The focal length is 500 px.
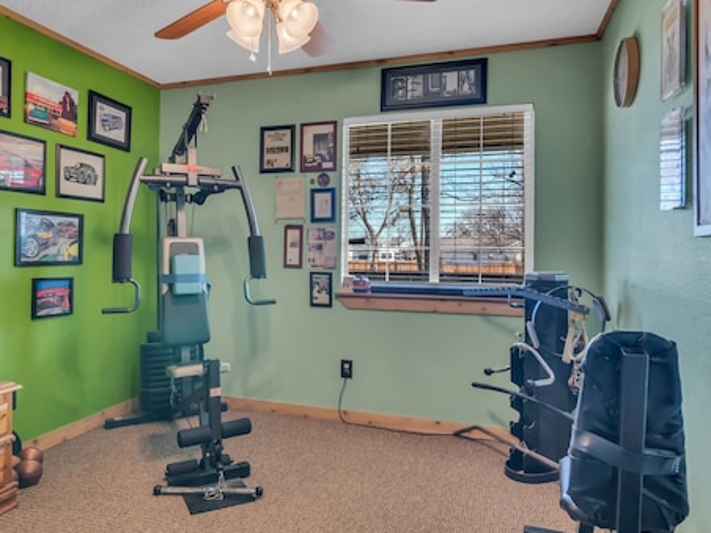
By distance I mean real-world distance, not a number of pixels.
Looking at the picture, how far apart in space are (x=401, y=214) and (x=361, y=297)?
63cm

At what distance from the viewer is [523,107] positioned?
3165mm

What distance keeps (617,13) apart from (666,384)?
2.11 meters

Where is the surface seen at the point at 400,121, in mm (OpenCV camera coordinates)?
(299, -987, 3421)

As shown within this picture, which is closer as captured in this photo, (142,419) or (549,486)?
(549,486)

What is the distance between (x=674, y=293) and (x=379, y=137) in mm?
2168

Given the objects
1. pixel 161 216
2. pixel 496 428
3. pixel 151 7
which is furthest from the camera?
pixel 161 216

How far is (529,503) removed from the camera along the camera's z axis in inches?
96.4

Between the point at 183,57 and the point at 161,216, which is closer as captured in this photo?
the point at 183,57

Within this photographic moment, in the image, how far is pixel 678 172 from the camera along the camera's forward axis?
165cm

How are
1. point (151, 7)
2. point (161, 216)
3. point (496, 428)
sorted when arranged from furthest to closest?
point (161, 216)
point (496, 428)
point (151, 7)

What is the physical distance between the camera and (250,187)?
146 inches

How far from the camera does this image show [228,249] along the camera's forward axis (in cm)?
375

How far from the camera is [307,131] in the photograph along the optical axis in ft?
11.6

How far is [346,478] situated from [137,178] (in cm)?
194

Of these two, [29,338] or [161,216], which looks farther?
[161,216]

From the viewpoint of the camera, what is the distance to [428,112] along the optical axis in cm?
334

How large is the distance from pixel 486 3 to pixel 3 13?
2.58 metres

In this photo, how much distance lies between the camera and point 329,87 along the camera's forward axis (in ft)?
11.5

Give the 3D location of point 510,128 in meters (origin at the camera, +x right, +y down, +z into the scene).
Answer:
(0.98, -0.88, 3.23)

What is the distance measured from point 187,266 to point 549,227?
7.22 feet

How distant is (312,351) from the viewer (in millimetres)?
3560

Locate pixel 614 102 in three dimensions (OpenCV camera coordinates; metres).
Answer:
(1.33, -0.85, 2.66)
